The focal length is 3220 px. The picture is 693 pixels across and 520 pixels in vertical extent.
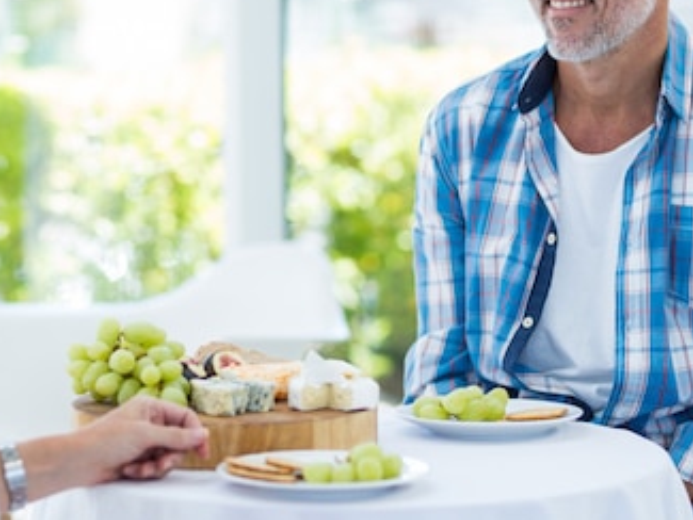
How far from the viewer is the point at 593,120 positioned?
17.1 feet

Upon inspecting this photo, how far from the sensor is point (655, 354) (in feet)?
16.0

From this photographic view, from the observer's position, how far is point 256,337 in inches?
308

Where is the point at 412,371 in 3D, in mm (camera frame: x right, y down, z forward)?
(108, 184, 5302)

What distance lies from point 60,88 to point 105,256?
0.54 metres

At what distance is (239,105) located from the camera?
957cm

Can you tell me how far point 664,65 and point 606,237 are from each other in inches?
11.8

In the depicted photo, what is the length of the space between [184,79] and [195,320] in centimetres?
200

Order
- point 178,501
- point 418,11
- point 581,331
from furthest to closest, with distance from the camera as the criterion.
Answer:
point 418,11 > point 581,331 > point 178,501

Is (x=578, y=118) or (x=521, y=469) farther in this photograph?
(x=578, y=118)

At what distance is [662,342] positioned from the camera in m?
4.90

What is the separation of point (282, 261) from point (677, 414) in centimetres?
315

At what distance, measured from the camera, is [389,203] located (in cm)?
969

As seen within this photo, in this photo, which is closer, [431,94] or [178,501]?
[178,501]

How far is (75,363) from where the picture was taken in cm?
430

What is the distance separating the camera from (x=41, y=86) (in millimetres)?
9962

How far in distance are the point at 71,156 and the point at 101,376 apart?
19.0ft

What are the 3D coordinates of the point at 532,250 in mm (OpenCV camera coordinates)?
(292, -15, 5084)

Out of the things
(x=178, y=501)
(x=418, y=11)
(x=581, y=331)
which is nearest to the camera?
(x=178, y=501)

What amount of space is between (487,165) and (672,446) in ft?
2.20

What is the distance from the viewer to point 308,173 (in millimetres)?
9674

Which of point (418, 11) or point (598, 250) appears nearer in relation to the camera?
point (598, 250)

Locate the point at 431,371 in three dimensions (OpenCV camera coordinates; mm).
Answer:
(138, 181, 5237)
